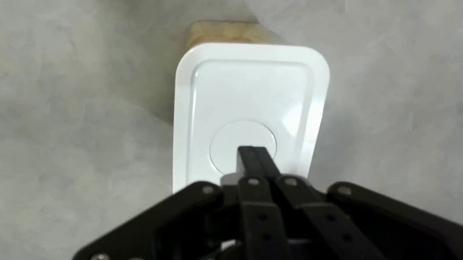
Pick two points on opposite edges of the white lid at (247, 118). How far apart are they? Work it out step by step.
Real span ≈ 10.7 cm
Endpoints: (174, 116), (320, 121)
Span in pixels = √((320 − 174)² + (121 − 116)²) = 146 px
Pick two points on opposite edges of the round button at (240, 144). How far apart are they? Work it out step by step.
Real span ≈ 5.0 cm
Endpoints: (210, 156), (271, 133)
Span in pixels = √((271 − 210)² + (156 − 133)²) = 65 px
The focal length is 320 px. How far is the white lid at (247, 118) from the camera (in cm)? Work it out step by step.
Distance from the camera = focal length × real span / span in pixels = 320 × 10.7 / 146 = 23.5 cm
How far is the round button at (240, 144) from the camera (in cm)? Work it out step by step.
Distance from the camera = focal length × real span / span in pixels = 320 × 5.0 / 65 = 24.6 cm
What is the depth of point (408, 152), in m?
0.440
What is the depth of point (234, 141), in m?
0.245
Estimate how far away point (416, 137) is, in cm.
42.9
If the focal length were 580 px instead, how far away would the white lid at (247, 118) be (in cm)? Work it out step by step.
Distance from the camera = focal length × real span / span in pixels = 580 × 10.7 / 146 = 42.5 cm
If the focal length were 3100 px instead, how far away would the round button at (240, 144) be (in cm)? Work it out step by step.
Distance from the camera = focal length × real span / span in pixels = 3100 × 5.0 / 65 = 238.5 cm
